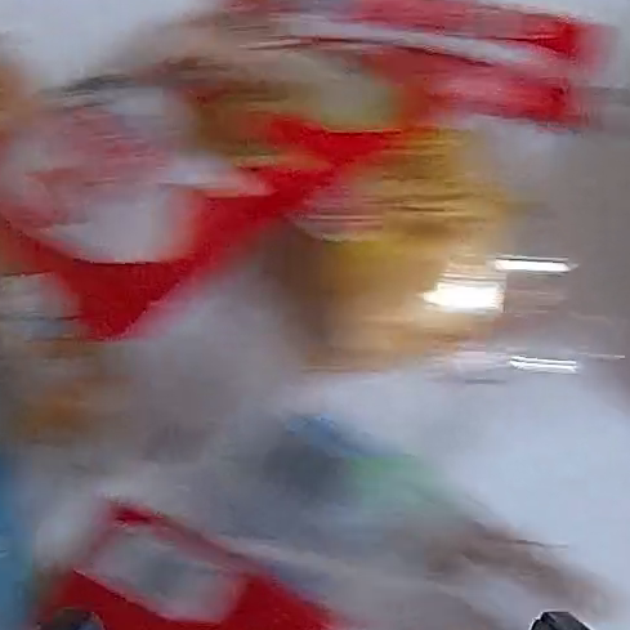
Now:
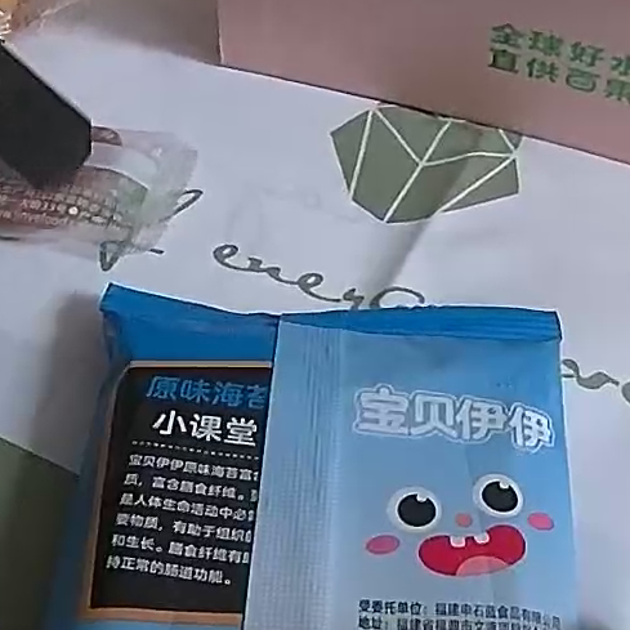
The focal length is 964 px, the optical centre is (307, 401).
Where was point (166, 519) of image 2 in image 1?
out of view
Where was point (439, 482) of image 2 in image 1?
out of view
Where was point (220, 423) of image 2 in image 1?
out of view
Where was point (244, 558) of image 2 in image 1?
out of view
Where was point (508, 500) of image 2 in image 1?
out of view
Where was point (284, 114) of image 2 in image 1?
out of view
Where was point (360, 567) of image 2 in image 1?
out of view
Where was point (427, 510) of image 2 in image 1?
out of view
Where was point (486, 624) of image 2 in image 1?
out of view
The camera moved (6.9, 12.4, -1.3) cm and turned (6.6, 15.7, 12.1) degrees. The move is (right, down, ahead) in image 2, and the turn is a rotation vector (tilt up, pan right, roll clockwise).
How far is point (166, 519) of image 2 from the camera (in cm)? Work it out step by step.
Same point in image 1: out of view, so can't triangulate
Estimated depth ≈ 14.9 cm
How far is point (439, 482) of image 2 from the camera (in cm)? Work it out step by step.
Same point in image 1: out of view, so can't triangulate
Estimated depth ≈ 15.8 cm
